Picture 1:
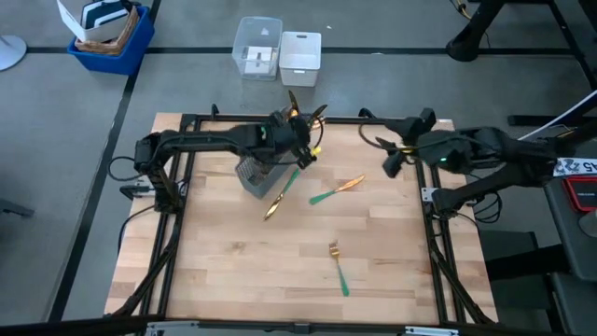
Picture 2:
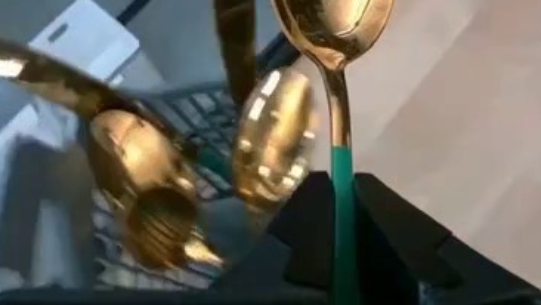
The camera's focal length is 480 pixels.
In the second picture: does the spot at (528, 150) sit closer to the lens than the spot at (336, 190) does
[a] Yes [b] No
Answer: b
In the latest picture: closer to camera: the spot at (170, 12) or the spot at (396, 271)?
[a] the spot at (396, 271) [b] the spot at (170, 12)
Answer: a
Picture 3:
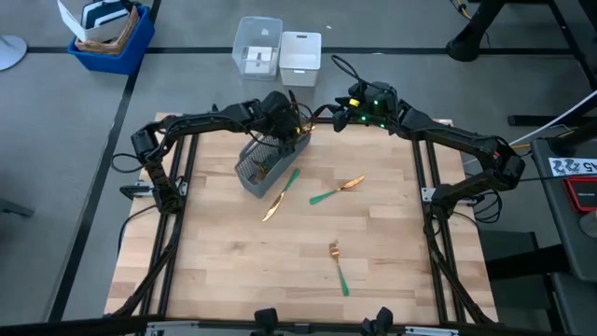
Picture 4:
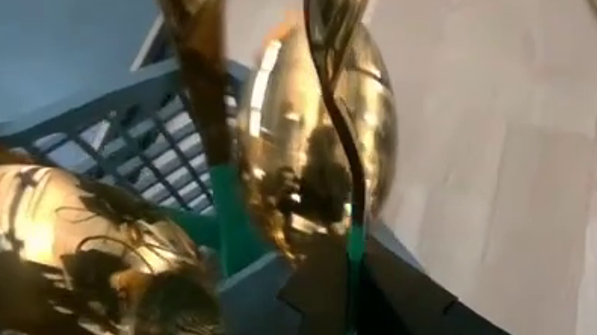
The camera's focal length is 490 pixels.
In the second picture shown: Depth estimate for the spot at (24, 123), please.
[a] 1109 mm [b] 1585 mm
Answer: b
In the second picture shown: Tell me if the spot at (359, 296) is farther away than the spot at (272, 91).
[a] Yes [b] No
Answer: b
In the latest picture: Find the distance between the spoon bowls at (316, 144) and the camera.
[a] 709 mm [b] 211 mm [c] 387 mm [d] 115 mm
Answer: d
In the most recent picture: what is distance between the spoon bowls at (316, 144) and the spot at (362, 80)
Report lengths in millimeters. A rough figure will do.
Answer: 18 mm
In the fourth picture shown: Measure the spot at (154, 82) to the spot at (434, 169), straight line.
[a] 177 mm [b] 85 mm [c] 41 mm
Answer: a
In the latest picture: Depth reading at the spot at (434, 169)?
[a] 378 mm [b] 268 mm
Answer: b
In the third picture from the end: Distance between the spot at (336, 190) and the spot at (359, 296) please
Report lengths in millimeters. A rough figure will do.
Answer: 21 mm
